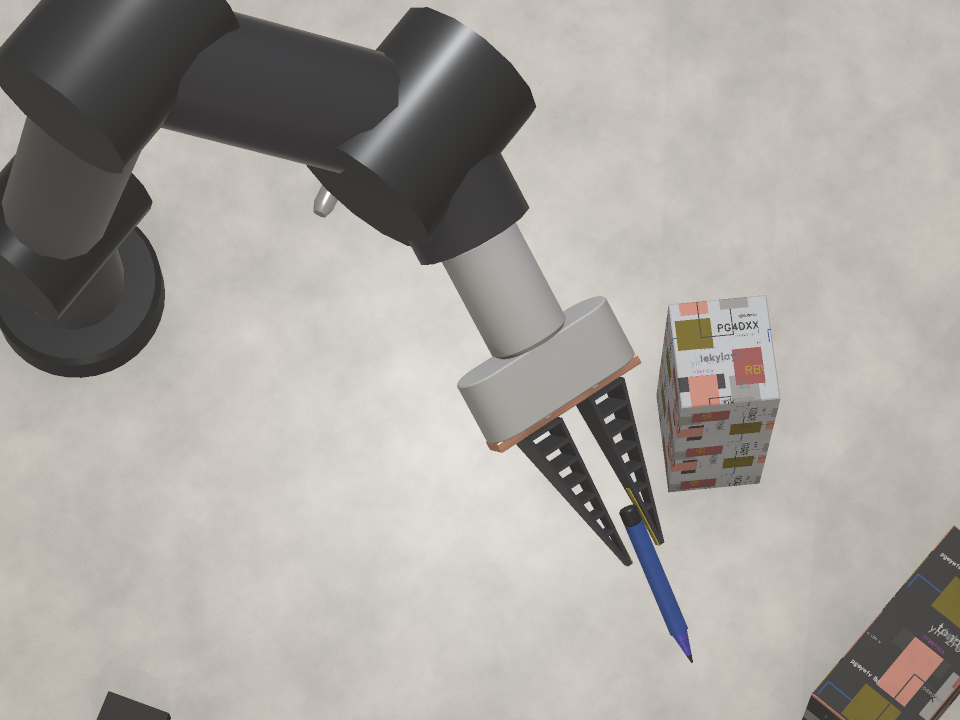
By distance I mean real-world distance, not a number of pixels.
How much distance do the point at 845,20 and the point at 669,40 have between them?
0.132 metres

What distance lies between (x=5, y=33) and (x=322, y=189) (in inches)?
10.72

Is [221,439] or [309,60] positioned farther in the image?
[221,439]

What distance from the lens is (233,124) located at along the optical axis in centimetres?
178.3

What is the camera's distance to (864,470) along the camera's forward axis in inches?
90.73

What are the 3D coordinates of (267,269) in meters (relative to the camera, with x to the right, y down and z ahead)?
(-0.154, -0.065, 2.358)

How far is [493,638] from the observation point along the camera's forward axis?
226.7 centimetres

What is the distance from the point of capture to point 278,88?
1780 mm

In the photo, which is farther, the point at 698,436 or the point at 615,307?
the point at 615,307

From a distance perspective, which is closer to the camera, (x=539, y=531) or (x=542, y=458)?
(x=542, y=458)

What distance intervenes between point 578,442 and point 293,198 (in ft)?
0.912

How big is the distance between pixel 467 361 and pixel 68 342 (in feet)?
0.931

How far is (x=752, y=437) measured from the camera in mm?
2197

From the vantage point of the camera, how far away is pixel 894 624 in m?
2.171

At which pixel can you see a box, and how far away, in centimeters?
(717, 393), 212.4 centimeters

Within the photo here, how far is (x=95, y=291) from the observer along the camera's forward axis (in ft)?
7.410

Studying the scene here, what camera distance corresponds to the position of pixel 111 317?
2.310 meters

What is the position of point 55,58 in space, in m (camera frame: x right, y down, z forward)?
(-0.224, -0.159, 1.723)
